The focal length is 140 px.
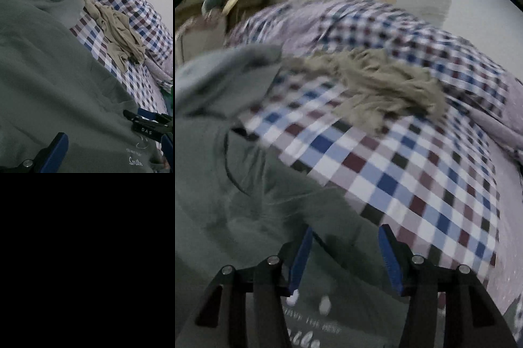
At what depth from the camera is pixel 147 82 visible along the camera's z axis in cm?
69.5

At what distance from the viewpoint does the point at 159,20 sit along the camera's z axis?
645 millimetres

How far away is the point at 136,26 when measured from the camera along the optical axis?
638mm

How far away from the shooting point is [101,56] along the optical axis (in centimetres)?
36.7

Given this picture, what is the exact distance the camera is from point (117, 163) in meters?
0.204

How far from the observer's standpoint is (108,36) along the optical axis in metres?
0.471

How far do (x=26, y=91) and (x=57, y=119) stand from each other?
0.159 feet

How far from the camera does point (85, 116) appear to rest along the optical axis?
190 mm

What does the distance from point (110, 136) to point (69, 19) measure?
0.843 feet

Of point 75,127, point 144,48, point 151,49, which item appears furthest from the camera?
point 151,49

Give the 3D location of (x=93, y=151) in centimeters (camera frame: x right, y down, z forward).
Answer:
(0.7, 9.1, 18.1)

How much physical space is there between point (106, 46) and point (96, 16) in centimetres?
11.8

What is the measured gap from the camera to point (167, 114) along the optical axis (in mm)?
891

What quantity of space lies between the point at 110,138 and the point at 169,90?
35.30 inches

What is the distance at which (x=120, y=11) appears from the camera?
1.967ft

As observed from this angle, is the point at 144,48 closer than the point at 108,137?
No

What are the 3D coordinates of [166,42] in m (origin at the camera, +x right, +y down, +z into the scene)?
(0.452, -0.268, 0.689)

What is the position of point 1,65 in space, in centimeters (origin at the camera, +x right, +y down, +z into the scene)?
(-8.8, -2.2, 12.2)

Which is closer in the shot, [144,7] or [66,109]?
[66,109]

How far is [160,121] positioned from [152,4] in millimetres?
1068

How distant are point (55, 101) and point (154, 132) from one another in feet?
0.596

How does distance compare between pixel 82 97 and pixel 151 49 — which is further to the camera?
pixel 151 49

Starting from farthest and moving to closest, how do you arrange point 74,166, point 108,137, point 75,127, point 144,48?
point 144,48 → point 108,137 → point 75,127 → point 74,166
